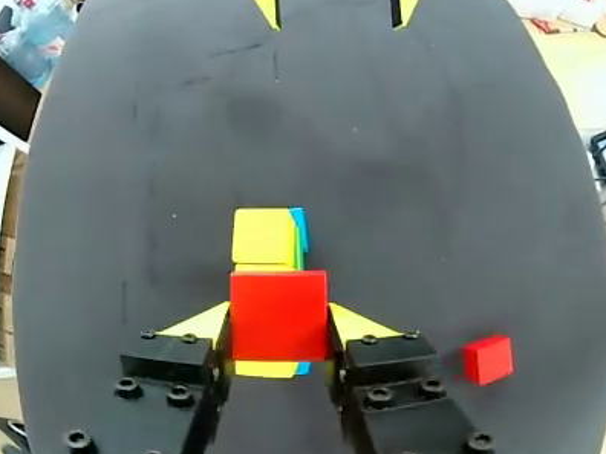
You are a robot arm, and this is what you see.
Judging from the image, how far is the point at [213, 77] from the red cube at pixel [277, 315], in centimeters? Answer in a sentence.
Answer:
I'd say 29.0 centimeters.
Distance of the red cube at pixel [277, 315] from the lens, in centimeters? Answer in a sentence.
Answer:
The camera is 10.2 centimeters from the red cube at pixel [277, 315].
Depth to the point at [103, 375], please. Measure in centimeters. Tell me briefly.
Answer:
Roughly 24.6 centimeters.
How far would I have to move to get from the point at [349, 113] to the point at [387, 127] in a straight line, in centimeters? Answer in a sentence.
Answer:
I'd say 3.8 centimeters.
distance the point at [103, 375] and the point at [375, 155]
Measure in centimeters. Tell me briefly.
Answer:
~33.3 centimeters
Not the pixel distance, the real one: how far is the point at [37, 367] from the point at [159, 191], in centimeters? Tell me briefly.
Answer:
approx 26.3 centimeters
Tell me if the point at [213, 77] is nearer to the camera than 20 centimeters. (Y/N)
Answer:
N.
